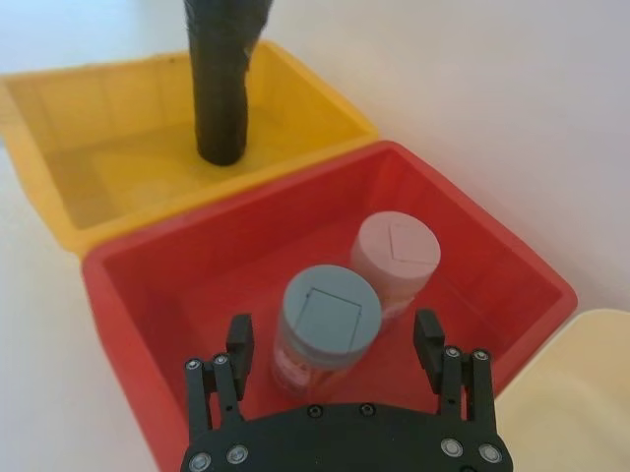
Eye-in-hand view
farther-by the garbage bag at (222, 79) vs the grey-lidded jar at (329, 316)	4 inches
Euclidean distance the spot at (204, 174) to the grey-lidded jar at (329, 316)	8 inches
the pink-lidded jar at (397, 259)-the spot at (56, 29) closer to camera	the pink-lidded jar at (397, 259)
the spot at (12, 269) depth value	10 inches
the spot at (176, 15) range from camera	21 inches
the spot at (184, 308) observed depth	10 inches
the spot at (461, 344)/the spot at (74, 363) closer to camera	the spot at (74, 363)
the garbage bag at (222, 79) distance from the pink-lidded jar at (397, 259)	7 inches
